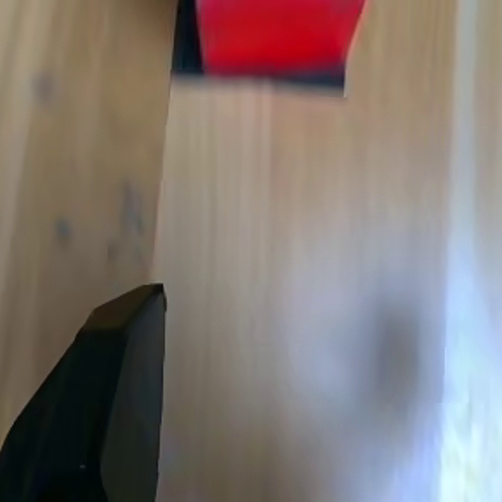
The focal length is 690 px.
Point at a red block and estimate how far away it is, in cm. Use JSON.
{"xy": [268, 25], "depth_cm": 17.2}
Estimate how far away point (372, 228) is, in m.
0.20
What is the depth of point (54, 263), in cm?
19.2
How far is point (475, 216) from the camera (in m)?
0.20
